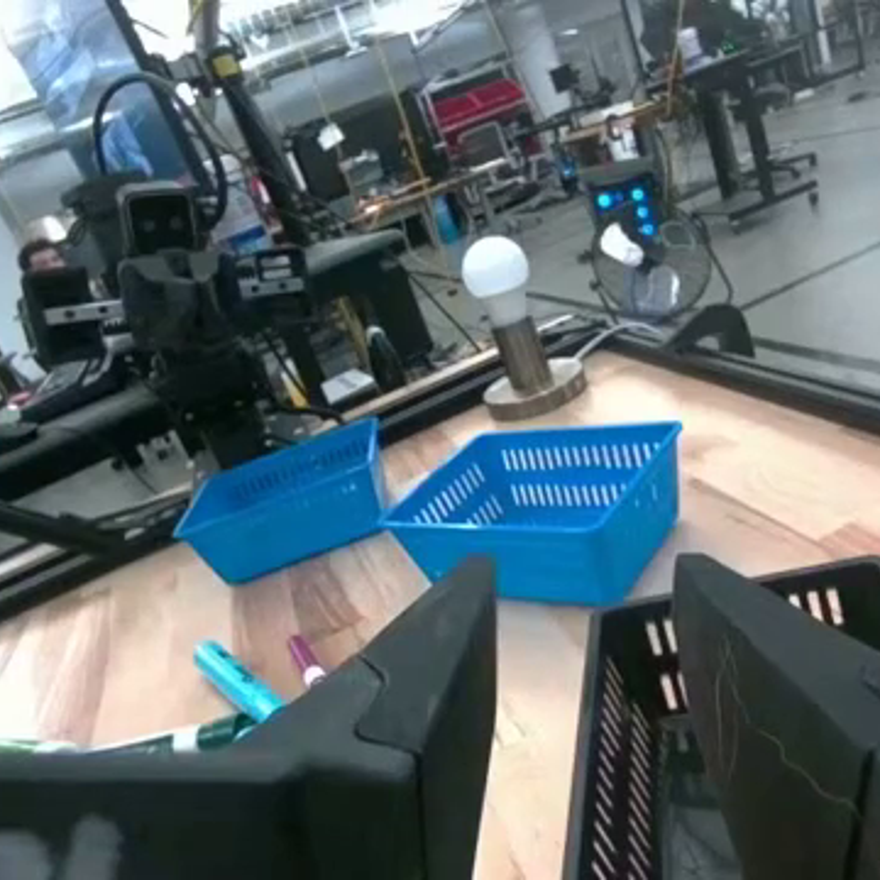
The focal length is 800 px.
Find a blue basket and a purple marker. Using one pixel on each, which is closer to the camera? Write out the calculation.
Blue basket: at (551, 499), depth ~ 51.5 cm
Purple marker: at (301, 646), depth ~ 46.2 cm
Depths: 46.2 < 51.5
Answer: purple marker
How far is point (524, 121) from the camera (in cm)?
442.1
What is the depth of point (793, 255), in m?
3.78
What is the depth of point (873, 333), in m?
2.78
